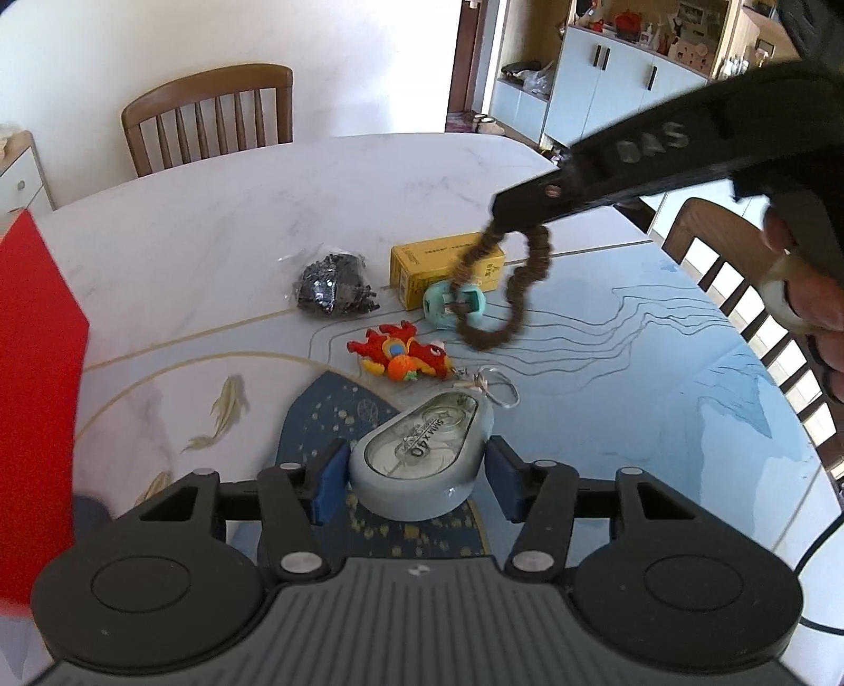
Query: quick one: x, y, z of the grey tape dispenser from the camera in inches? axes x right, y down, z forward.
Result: (0.1, 1.5, 5.5)
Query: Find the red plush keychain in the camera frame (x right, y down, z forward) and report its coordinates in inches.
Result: (-0.3, 0.1, 8.4)
